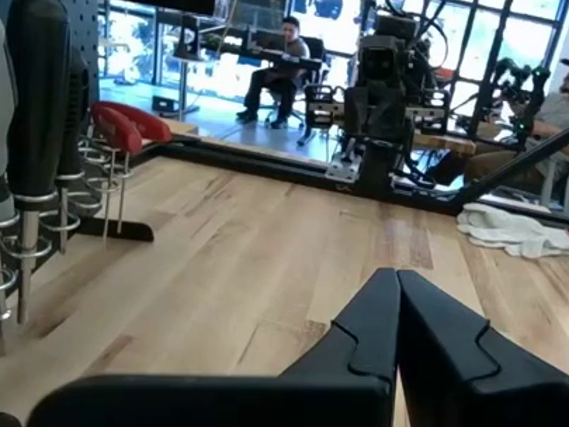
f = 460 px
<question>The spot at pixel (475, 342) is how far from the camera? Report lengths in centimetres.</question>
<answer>6.5</answer>
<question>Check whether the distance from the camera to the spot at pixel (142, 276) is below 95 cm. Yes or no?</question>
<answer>Yes</answer>
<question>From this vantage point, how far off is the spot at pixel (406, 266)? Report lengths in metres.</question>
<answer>0.461</answer>
